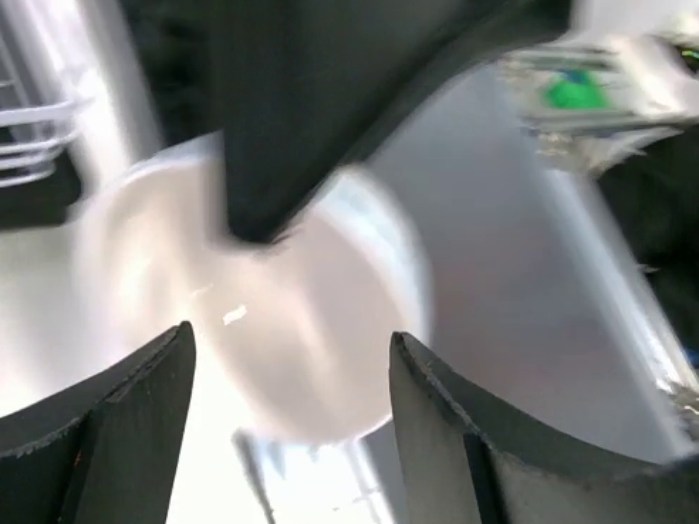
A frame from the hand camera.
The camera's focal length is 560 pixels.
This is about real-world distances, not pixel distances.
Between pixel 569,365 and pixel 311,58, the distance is 56.8 cm.
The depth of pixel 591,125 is 81.4 cm.
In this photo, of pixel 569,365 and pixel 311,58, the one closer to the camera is pixel 311,58.
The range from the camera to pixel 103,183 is 42.5 cm.
